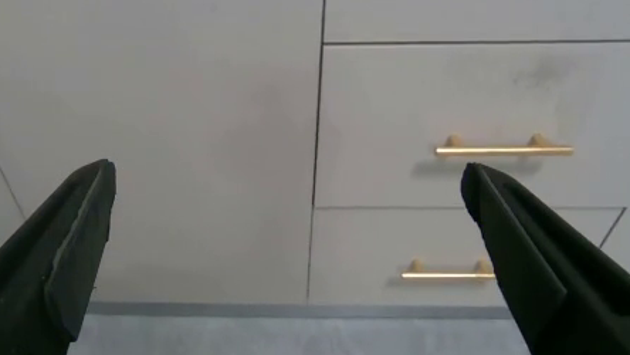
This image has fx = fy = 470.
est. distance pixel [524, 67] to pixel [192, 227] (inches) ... 17
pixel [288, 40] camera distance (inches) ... 18
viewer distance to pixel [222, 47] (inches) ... 18
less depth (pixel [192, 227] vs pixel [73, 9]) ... pixel [73, 9]
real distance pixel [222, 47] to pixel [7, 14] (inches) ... 8
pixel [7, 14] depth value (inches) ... 16
